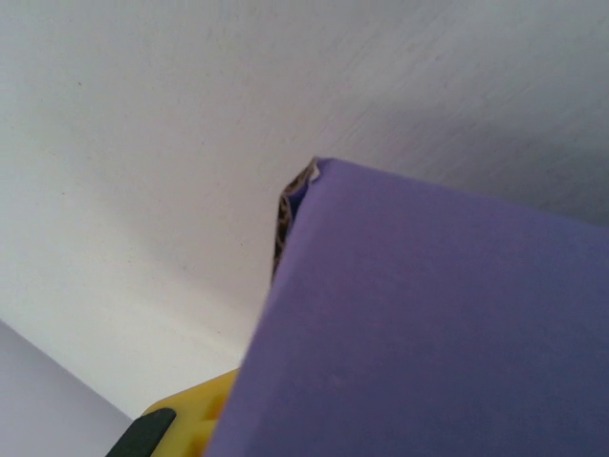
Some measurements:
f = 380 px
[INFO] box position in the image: (429, 324)
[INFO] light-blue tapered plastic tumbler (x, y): Can't see any light-blue tapered plastic tumbler
